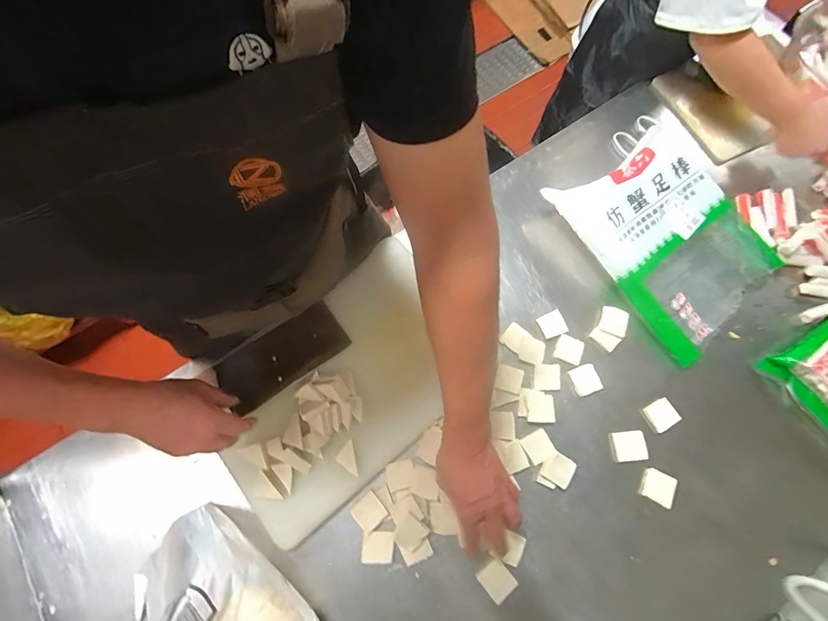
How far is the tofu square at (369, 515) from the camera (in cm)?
55.9
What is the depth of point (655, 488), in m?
0.57
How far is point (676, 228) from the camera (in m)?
0.61
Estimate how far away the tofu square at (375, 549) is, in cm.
54.7
